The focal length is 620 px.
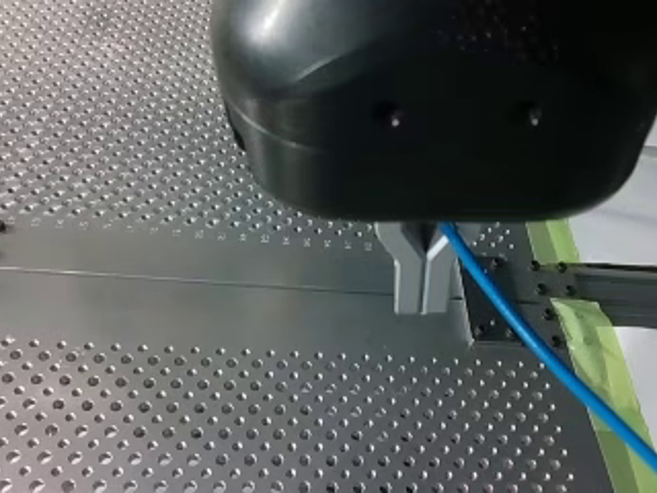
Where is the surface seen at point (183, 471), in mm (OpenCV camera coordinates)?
(-103, 160, 451)

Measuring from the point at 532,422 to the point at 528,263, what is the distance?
0.174 m

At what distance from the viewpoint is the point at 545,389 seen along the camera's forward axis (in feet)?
1.732

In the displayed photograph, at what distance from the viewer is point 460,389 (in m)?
0.516

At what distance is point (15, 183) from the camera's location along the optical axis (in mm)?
603

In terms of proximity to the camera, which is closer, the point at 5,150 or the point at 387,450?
the point at 387,450

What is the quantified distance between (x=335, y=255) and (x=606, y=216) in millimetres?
322

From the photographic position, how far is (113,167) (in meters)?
0.633

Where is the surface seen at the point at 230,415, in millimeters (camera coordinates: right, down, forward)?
(-74, 129, 479)

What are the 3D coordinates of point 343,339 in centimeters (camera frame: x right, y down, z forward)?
(1.3, 8.1, 53.5)

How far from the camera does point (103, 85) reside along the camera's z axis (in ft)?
2.330

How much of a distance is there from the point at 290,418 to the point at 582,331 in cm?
28.8

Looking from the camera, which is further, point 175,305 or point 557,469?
point 175,305

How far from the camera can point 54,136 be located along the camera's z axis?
2.130ft

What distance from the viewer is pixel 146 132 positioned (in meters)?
0.671

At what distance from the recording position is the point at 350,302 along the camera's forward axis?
0.562 metres

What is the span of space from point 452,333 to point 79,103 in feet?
1.496

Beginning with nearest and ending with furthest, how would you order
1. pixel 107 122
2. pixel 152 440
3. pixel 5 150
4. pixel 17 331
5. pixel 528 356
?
pixel 152 440
pixel 17 331
pixel 528 356
pixel 5 150
pixel 107 122

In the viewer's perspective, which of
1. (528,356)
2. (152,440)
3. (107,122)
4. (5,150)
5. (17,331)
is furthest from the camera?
(107,122)

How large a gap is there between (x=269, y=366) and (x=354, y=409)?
7.7 centimetres

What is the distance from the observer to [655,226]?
684 millimetres

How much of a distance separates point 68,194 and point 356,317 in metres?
0.291

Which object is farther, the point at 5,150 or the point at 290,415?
the point at 5,150
